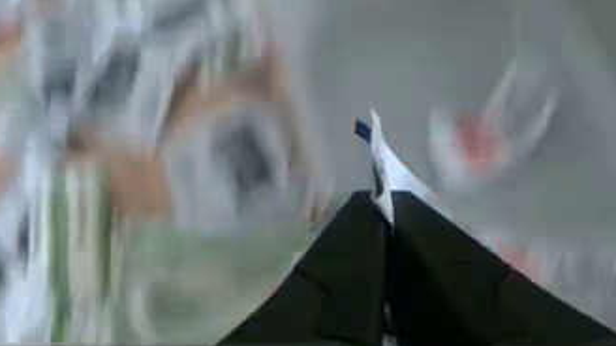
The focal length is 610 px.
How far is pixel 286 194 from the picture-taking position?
0.256 metres

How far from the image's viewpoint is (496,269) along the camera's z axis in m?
0.074

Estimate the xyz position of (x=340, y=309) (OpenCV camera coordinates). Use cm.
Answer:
(0.4, 1.4, 6.6)

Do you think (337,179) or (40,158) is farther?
(40,158)

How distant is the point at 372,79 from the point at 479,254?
198 millimetres

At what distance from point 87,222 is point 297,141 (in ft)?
0.312

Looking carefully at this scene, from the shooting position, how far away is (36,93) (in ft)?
0.970

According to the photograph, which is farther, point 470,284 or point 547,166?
point 547,166

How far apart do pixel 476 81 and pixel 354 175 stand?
6.8 centimetres

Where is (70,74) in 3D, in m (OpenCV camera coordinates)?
(-0.115, -0.048, 0.296)

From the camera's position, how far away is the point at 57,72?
29.8cm

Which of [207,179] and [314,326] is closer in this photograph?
[314,326]

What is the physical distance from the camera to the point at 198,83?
286mm

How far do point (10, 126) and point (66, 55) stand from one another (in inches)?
1.70

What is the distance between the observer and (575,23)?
26.0 cm

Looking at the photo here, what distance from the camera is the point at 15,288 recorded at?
259mm

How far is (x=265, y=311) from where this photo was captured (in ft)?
0.218
